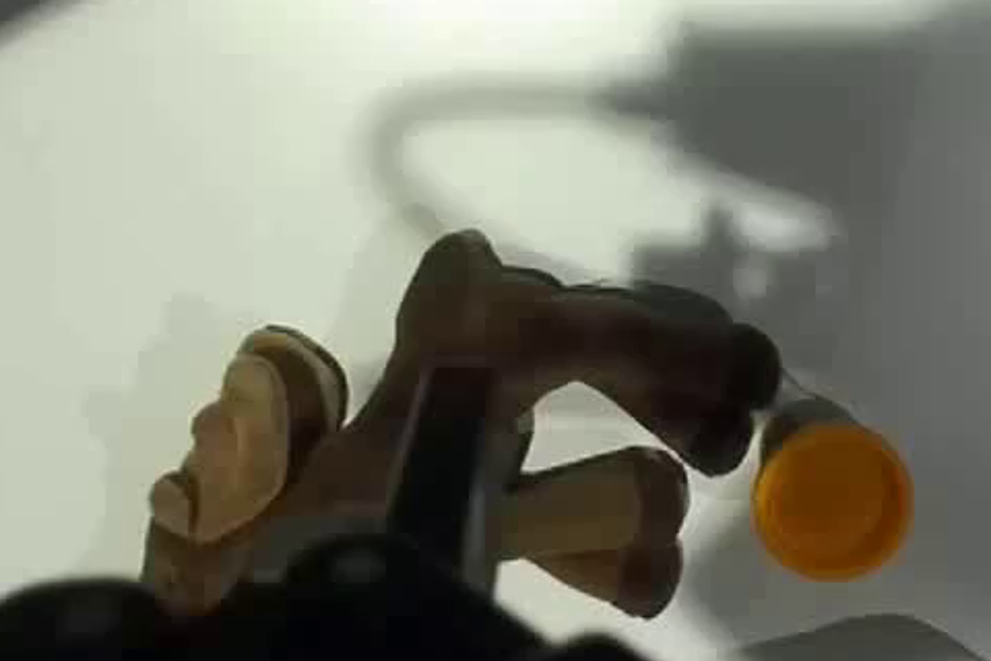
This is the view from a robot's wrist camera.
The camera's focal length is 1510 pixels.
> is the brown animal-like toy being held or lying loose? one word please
held
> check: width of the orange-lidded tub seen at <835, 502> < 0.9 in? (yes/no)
no
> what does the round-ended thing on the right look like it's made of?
looks like plastic
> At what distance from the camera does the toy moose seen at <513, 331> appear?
18.7 in
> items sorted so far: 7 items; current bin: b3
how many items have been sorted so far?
7 items
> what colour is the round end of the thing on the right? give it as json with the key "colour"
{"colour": "orange"}
